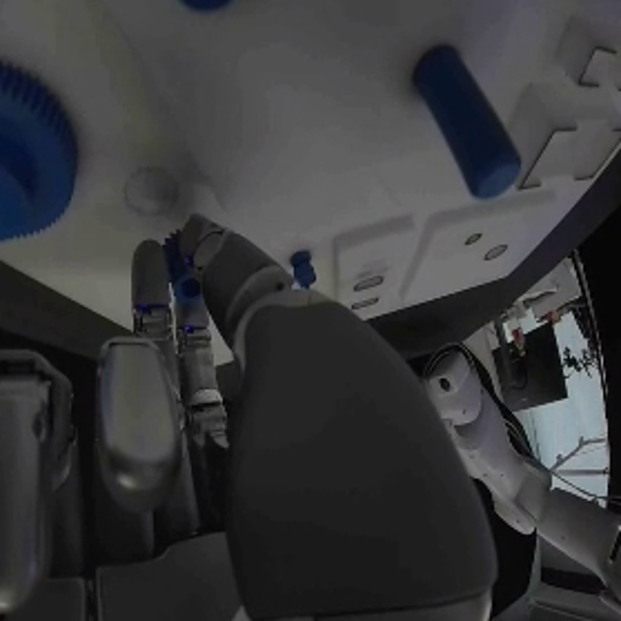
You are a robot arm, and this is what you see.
Camera-to-pixel (388, 323) range? A rough figure will do.
0.39 m
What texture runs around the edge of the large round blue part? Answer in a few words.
Evenly spaced ridges or teeth
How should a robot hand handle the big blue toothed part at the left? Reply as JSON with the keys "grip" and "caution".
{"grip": "hold it firmly but gently by opposite sides of the rim", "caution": "avoid scraping or chipping the teeth"}
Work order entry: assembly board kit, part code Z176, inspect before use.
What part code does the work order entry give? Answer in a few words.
Z176
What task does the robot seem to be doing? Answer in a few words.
Assembling parts on a board
Compare the depth of pixel (232, 203) and the spot seen at (464, 116). Which is farther?
pixel (232, 203)
How distant is the spot seen at (464, 116) from pixel (99, 58)? A rough figure will do.
0.10 m
